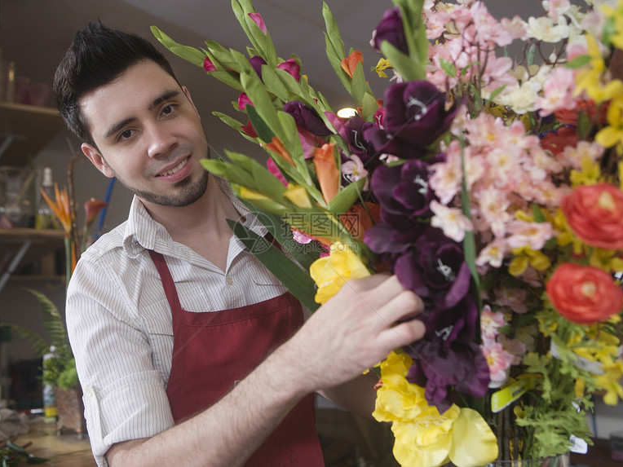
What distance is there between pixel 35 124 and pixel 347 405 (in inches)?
54.8

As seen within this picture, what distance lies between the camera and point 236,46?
54 centimetres

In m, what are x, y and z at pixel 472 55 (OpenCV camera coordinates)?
(0.11, -0.13, 0.39)

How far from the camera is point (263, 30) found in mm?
514

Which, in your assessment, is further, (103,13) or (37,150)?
(37,150)

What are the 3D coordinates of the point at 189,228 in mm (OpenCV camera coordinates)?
(-144, -6, 643)

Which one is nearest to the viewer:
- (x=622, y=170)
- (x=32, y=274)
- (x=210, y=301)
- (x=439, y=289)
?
(x=622, y=170)

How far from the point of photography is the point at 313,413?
0.73 m

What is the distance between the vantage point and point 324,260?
0.41 meters

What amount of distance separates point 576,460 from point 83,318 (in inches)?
85.8

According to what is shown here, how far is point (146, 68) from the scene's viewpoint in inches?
19.3

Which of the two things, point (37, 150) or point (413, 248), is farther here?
point (37, 150)

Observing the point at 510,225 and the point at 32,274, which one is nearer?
the point at 510,225

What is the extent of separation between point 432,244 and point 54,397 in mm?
1450

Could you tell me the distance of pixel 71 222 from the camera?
0.74m

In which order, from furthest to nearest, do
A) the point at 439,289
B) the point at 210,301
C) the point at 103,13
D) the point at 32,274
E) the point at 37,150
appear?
the point at 32,274 > the point at 37,150 > the point at 210,301 > the point at 103,13 > the point at 439,289

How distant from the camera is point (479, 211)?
344 millimetres

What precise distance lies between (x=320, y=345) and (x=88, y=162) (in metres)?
0.30

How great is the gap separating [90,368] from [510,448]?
0.48 m

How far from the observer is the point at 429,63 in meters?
0.44

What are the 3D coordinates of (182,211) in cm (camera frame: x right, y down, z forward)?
(-14, -2, 58)

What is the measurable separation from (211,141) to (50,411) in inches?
54.8

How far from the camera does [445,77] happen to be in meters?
0.38
